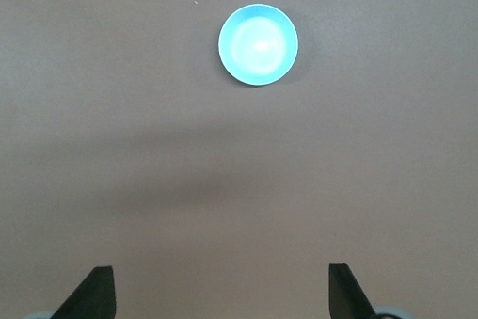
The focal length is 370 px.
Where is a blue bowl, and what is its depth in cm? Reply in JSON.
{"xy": [257, 38], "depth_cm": 58.7}
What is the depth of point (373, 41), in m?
0.581
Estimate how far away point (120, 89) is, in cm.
61.3
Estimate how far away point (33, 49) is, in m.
0.608
